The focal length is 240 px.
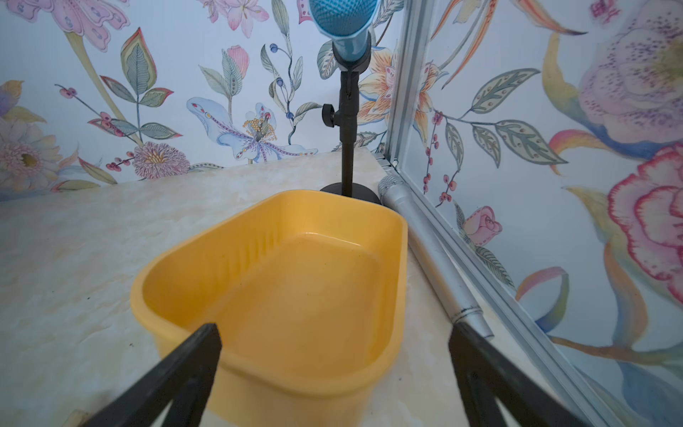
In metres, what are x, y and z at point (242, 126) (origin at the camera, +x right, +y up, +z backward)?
(-0.169, 0.136, -0.443)

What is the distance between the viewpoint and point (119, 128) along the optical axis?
0.389 m

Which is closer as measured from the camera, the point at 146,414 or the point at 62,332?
the point at 146,414

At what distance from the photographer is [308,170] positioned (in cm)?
47.6

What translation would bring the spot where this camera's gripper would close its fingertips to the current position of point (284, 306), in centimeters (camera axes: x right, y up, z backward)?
(-5.1, -4.6, -14.9)

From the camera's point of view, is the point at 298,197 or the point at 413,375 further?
the point at 298,197

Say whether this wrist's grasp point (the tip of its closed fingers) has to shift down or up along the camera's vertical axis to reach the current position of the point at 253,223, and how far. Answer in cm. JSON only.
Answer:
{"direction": "up", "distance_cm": 3.1}

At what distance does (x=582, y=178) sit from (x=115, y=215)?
2.025ft

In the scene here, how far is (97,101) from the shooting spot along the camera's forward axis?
0.361 metres

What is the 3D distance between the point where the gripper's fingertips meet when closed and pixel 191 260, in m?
0.154

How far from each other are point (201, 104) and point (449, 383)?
48.8 centimetres

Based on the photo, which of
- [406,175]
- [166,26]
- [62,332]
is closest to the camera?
[62,332]

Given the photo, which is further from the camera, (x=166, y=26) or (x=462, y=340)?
(x=166, y=26)

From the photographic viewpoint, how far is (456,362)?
0.093m

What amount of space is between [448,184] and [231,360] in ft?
1.372

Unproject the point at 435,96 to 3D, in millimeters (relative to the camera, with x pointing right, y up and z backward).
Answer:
(182, 180, -425)

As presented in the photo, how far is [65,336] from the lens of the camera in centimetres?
24.5

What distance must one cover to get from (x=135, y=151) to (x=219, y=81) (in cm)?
18.9

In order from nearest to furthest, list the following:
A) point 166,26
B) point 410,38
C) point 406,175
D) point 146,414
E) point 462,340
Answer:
point 146,414, point 462,340, point 166,26, point 410,38, point 406,175

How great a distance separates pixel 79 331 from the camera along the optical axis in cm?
24.9

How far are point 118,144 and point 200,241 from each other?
343 mm

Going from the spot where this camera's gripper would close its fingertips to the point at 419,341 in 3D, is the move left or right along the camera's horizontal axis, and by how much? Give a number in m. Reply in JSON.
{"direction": "right", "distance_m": 0.087}

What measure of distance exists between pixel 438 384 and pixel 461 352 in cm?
17.0

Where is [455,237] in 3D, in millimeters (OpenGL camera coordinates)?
(211, -53, -413)

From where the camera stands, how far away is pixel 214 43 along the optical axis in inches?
14.29

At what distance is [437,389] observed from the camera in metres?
0.214

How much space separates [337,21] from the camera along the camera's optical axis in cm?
15.9
